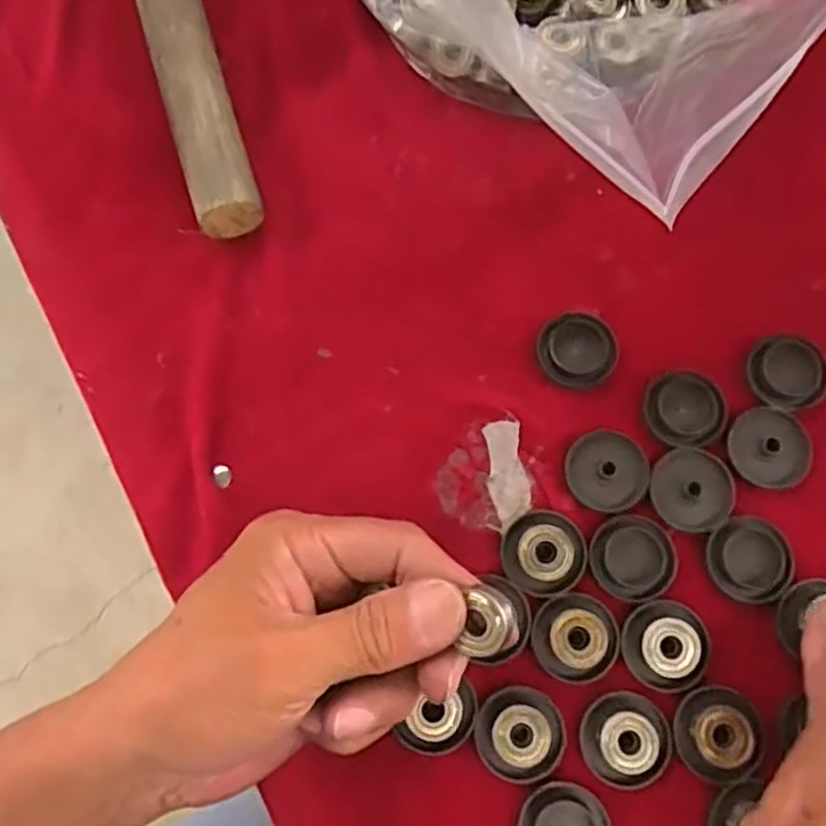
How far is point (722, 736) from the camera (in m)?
0.272
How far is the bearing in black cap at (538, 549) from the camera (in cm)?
29.1
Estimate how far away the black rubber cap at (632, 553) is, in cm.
29.2
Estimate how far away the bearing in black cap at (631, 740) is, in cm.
27.4
